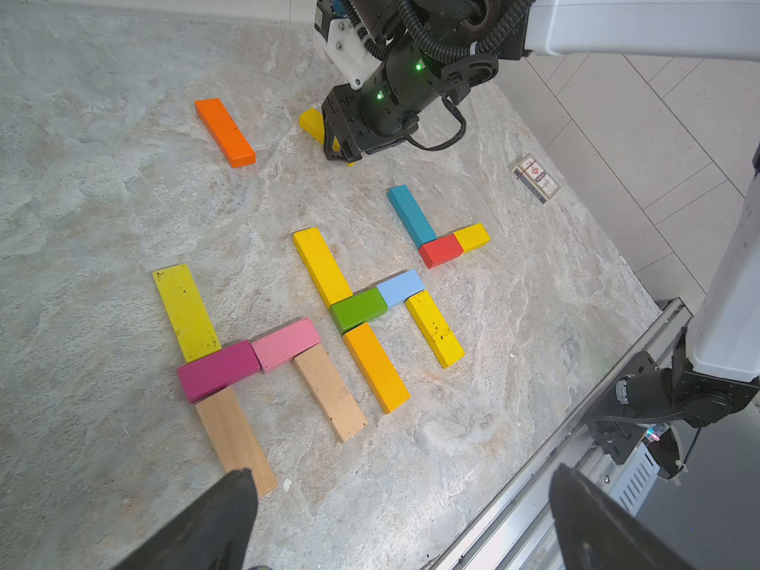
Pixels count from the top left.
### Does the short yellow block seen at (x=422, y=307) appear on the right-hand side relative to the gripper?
yep

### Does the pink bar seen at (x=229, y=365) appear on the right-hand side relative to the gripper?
nope

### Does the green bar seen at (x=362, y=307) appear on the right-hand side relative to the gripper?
nope

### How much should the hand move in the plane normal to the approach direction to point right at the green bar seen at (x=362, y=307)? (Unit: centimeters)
left 4.7 cm, down 8.0 cm

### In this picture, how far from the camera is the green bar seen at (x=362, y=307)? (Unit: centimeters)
about 35.4 cm

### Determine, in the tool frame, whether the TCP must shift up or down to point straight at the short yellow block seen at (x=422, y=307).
down

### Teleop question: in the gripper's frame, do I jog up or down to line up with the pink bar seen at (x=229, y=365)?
down

